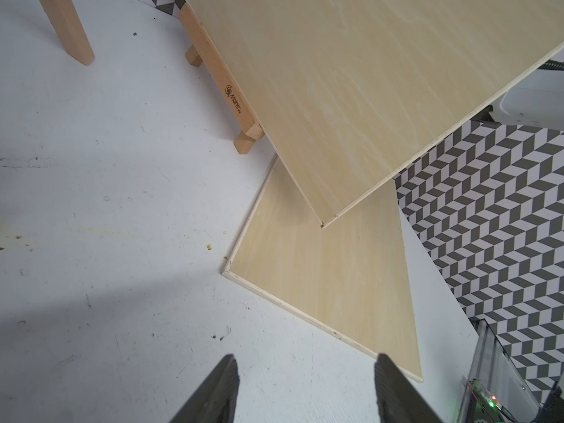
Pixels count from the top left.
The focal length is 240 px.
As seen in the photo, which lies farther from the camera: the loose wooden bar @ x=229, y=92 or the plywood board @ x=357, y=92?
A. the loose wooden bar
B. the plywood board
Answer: A
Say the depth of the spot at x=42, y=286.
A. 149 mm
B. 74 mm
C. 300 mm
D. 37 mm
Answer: A
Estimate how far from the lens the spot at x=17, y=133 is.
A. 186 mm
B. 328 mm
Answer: A
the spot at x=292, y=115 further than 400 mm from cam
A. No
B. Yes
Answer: A
